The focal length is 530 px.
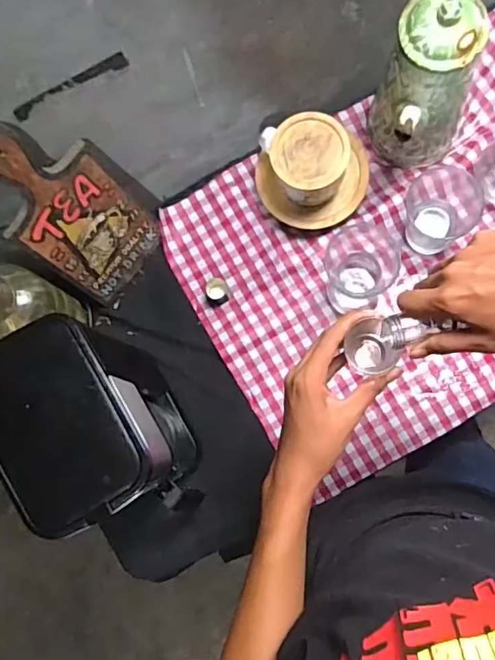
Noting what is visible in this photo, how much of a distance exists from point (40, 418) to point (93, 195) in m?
0.302

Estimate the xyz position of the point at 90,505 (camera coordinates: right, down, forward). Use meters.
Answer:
(-0.146, 0.165, 0.493)

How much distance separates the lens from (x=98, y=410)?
20.38 inches

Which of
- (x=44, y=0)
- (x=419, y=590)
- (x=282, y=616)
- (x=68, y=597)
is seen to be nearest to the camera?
(x=419, y=590)

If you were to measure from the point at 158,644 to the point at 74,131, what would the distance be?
1275 mm

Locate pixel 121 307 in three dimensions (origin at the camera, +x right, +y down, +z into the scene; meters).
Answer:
(-0.186, -0.030, 0.812)

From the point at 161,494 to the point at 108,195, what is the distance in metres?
0.381

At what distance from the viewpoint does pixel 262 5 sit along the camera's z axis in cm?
60.7

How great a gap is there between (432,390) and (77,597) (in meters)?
1.150

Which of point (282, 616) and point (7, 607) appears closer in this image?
point (282, 616)

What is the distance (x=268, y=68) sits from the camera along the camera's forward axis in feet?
2.292

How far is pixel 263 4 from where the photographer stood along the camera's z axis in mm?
606

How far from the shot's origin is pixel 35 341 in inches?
20.72

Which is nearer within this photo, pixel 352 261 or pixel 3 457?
pixel 3 457

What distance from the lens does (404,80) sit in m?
0.656

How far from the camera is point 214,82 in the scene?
67.4 centimetres

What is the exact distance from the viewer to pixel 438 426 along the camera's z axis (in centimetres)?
71.3

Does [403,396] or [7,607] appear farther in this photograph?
[7,607]

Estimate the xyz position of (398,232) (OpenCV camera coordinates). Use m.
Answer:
(0.217, -0.138, 0.768)

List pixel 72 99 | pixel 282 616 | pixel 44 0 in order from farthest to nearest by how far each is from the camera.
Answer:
pixel 72 99, pixel 44 0, pixel 282 616

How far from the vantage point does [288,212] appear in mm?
770

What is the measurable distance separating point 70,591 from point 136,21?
133.5 centimetres

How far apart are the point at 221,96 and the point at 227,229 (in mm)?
179
